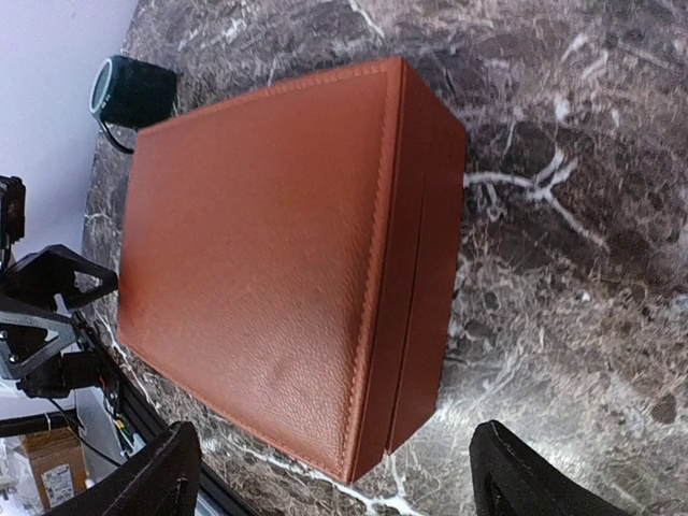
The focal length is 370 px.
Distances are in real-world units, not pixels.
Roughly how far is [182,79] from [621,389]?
1.631 feet

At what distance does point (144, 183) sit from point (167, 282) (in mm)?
80

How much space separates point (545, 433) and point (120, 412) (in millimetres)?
567

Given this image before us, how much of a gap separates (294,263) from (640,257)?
16.8 cm

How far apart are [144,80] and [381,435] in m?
0.425

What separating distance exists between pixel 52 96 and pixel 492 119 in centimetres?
73.6

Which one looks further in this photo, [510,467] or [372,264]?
[372,264]

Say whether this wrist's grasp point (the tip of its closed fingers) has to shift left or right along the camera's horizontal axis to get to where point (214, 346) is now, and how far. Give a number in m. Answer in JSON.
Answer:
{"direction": "left", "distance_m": 0.062}

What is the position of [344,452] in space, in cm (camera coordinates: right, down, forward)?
(0.4, 7.7, 13.4)

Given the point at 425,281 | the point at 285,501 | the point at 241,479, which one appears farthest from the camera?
the point at 241,479

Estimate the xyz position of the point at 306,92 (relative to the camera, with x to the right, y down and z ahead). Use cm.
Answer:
(-1.2, -7.2, 14.9)

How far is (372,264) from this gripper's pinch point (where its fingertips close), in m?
0.064

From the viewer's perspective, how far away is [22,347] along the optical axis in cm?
20.5

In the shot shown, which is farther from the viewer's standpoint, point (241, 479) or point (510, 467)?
point (241, 479)

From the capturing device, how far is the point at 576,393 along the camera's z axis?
15.6 cm

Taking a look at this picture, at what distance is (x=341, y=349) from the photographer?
136 mm

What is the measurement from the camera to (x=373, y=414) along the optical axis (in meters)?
0.140

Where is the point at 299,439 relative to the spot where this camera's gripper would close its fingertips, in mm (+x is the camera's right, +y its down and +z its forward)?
(-15, 26, 53)

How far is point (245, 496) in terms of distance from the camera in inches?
12.11

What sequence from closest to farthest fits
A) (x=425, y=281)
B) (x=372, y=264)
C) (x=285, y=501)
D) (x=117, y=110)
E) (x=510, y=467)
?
1. (x=510, y=467)
2. (x=372, y=264)
3. (x=425, y=281)
4. (x=285, y=501)
5. (x=117, y=110)

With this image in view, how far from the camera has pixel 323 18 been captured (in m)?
0.257

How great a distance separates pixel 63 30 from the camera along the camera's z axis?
47.7 cm

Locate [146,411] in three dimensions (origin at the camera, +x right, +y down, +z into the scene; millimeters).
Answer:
(-253, 206, 425)

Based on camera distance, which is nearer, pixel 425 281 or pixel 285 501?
pixel 425 281

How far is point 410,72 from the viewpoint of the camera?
13.1 cm

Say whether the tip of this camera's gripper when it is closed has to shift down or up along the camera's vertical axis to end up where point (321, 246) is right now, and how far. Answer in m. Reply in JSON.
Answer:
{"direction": "up", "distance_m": 0.057}

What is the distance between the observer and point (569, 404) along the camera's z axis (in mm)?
158
